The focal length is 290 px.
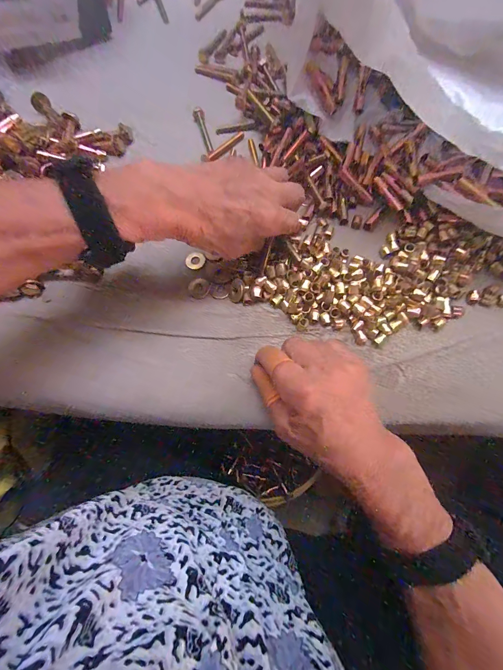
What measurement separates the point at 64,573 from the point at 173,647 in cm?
8.0

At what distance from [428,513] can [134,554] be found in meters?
0.20

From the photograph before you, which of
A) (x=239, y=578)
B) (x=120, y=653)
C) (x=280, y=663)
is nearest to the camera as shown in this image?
(x=120, y=653)

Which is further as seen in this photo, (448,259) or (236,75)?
(236,75)

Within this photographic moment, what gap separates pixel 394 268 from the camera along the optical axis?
0.28 metres

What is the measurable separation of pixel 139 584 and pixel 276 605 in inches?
4.34

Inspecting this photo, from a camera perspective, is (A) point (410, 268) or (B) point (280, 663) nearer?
(B) point (280, 663)

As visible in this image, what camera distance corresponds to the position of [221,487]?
1.078 feet

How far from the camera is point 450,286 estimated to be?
0.27 m

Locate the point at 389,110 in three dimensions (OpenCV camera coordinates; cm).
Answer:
(15.2, -24.6, 32.0)

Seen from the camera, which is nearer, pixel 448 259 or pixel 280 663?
pixel 280 663

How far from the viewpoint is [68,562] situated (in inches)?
7.26

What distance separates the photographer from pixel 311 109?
0.30 m

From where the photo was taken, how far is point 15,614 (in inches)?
5.75

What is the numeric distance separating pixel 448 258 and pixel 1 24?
1.784ft

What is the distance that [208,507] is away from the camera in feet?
1.00

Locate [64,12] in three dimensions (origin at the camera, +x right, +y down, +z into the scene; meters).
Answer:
(-0.225, -0.388, 0.351)

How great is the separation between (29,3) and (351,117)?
38.6 centimetres

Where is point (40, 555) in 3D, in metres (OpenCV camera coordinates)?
(-0.118, 0.124, 0.164)

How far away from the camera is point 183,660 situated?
15.2cm

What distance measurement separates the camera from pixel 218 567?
0.752 feet

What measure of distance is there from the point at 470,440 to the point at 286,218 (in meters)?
0.26

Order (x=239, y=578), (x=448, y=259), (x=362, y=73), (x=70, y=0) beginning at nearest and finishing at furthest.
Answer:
(x=239, y=578) < (x=448, y=259) < (x=362, y=73) < (x=70, y=0)
